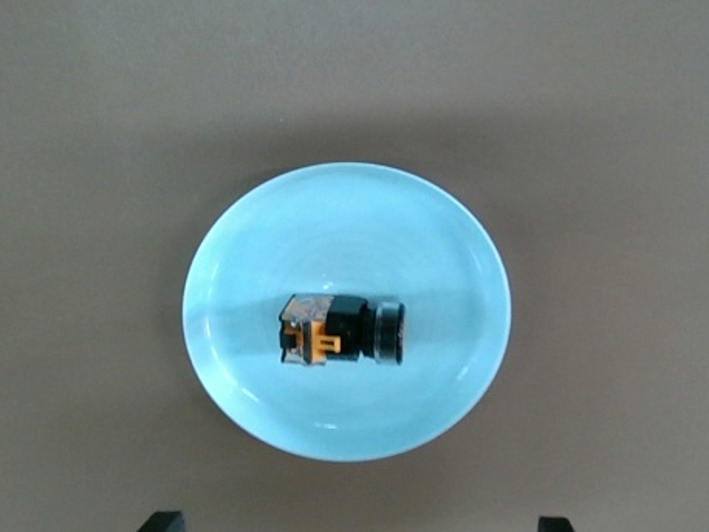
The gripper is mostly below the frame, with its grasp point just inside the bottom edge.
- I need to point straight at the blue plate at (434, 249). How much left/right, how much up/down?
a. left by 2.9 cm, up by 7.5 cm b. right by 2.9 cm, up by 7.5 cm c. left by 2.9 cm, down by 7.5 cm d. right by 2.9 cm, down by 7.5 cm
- b
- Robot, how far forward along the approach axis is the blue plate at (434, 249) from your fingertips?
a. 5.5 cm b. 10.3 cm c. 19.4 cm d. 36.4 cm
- c
